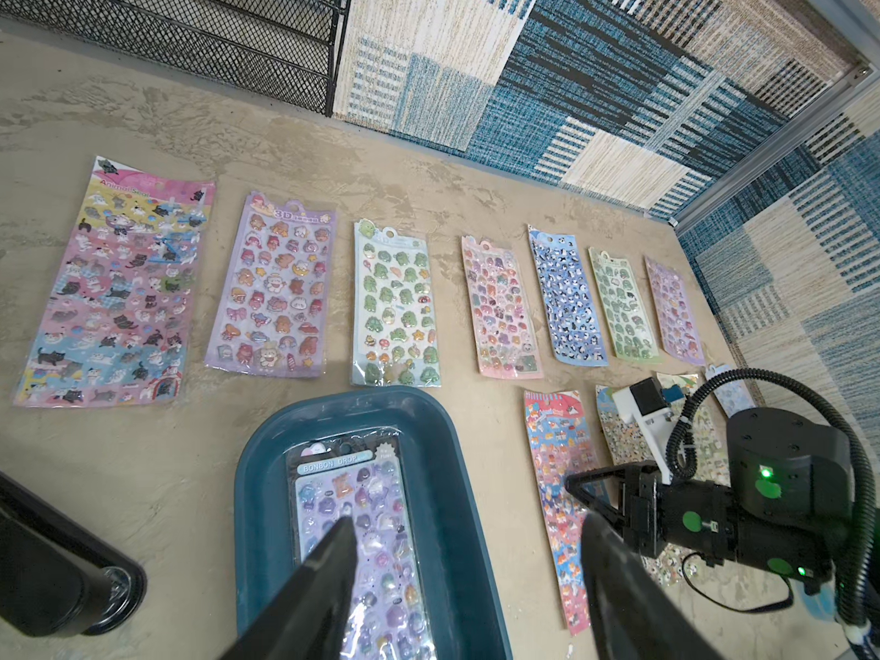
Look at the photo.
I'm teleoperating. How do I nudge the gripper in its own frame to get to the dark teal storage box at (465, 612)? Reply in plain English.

5 mm to the left, 249 mm down and 106 mm forward, relative to the hand.

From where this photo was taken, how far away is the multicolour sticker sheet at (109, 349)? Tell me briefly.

Roughly 291 mm.

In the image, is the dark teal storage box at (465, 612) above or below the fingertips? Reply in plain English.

The dark teal storage box at (465, 612) appears below the fingertips in the image.

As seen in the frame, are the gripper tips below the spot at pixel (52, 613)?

No.

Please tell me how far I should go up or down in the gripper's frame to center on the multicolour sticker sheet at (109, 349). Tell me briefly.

Go 63 mm down.

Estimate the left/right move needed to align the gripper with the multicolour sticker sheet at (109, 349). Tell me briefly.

286 mm to the left, more or less.

